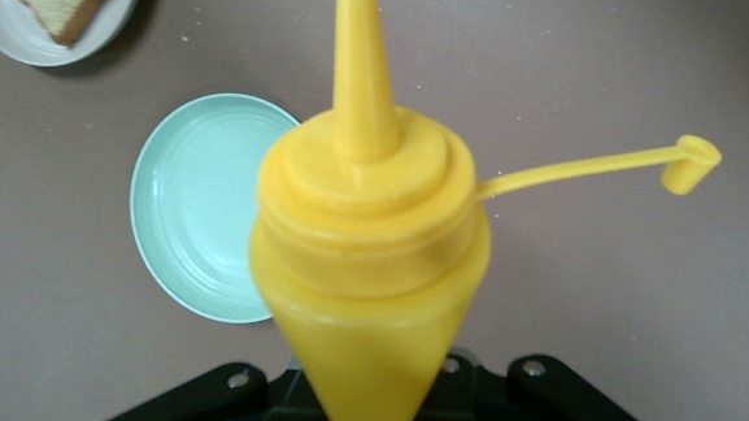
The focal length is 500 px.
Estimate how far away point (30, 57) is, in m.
0.474
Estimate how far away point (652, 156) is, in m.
0.362
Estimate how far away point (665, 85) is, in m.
0.382
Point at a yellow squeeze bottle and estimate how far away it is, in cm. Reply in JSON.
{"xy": [369, 221], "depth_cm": 9.0}
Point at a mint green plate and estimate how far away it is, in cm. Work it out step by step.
Pixel: (195, 208)
Edge pixels: (191, 311), (222, 94)
Span in pixels = sqrt((222 - 191)^2 + (311 - 94)^2) = 219 px
True span ≈ 19.4 cm
Distance = focal length * true span / span in pixels = 500 * 19.4 / 219 = 44.3 cm
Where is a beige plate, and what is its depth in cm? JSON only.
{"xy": [39, 46], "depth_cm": 48.0}
